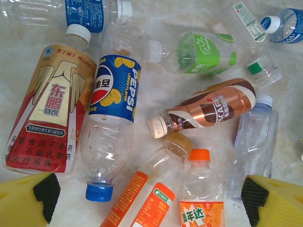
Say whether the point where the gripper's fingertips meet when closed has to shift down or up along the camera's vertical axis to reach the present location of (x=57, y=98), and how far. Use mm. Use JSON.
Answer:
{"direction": "up", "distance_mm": 51}

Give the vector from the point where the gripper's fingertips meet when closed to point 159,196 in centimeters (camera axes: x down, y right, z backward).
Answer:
(5.7, 1.2, -11.5)

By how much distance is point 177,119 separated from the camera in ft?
0.85

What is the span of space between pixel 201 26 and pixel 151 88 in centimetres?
16.9

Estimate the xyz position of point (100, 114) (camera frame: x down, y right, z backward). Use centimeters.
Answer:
(-0.1, -5.5, -21.3)

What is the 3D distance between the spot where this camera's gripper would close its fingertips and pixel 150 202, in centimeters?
12.7

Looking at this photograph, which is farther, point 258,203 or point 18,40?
point 18,40

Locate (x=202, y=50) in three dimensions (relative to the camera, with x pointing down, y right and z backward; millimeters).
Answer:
(-94, 79, -271)

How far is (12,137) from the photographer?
17.8 cm

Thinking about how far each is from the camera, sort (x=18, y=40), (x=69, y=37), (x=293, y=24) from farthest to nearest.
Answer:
1. (x=293, y=24)
2. (x=18, y=40)
3. (x=69, y=37)

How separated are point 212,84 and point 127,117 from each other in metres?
0.19

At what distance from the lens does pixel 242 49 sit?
0.30 meters

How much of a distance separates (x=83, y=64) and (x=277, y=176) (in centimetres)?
37.5

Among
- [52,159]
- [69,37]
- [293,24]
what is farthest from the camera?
[293,24]

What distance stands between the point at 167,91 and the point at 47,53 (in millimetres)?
178

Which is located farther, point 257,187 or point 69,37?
point 69,37

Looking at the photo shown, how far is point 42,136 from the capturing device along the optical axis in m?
0.18

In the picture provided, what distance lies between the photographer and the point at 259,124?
30.0cm

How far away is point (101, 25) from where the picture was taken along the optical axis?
0.25 metres

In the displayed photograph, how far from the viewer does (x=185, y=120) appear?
0.858ft

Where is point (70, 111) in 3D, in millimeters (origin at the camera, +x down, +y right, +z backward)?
(-4, -82, -196)

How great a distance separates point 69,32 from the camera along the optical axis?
234mm

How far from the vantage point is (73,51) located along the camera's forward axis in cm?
20.9

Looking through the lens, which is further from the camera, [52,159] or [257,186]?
[52,159]

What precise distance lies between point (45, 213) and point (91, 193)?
0.13 metres

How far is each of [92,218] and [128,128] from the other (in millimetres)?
126

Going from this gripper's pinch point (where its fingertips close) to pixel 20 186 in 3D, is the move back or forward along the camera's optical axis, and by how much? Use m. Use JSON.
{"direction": "back", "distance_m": 0.020}
